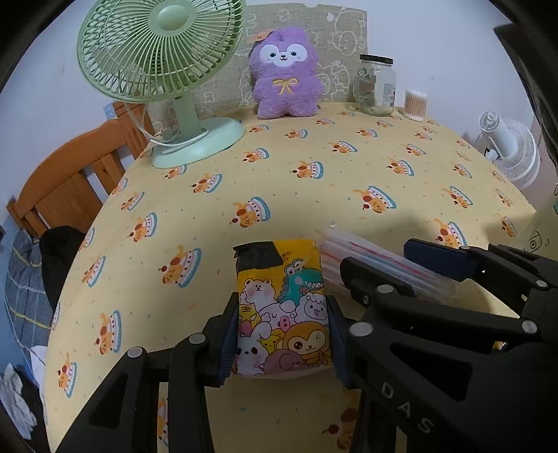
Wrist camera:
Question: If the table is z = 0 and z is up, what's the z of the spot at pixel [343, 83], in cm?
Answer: 5.3

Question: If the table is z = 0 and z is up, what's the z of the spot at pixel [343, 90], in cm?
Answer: 3.4

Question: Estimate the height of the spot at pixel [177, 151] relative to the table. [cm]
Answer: 1.6

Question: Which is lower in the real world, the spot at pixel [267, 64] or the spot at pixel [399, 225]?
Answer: spot at pixel [399, 225]

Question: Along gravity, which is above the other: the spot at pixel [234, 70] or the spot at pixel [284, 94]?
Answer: spot at pixel [234, 70]

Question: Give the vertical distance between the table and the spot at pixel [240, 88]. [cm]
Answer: 6.1

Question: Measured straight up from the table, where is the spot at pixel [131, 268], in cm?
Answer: 0.0

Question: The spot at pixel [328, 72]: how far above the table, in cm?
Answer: 8.2

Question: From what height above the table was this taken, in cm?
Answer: 12.4

